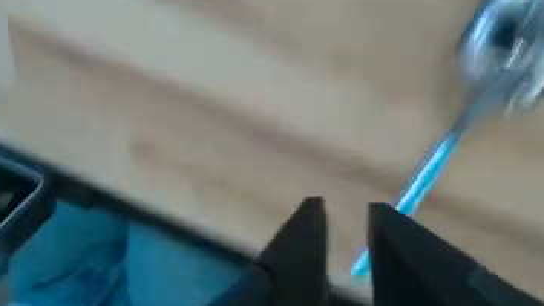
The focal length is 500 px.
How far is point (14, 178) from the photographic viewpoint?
325 mm

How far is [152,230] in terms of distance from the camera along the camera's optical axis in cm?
32.1

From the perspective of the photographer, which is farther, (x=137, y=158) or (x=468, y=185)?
(x=137, y=158)

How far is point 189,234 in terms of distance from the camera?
31.0cm

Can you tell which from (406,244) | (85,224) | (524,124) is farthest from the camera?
(85,224)

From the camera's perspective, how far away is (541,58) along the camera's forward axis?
0.164 metres

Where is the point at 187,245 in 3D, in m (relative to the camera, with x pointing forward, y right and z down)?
(0.315, -0.051, 0.057)

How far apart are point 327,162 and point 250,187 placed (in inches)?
1.95

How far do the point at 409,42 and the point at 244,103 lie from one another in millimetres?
83

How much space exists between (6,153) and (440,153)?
0.271m

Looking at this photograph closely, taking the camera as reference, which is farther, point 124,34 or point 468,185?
point 124,34

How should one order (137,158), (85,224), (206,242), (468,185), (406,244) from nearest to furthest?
1. (406,244)
2. (468,185)
3. (137,158)
4. (206,242)
5. (85,224)

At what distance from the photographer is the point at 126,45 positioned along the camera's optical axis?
0.782 ft

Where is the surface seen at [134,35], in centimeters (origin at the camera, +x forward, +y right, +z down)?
(23.3, -6.3, -5.4)

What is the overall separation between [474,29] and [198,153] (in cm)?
15.1

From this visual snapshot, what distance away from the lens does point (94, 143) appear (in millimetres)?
291

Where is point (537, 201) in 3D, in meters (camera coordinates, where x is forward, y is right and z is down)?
(0.203, 0.113, 0.021)

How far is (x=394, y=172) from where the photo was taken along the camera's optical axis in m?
0.223

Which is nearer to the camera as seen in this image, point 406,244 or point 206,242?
point 406,244

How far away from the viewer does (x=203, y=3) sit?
0.687 feet

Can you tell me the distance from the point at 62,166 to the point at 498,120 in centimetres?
25.3

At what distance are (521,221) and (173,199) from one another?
186 millimetres

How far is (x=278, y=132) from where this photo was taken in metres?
0.235
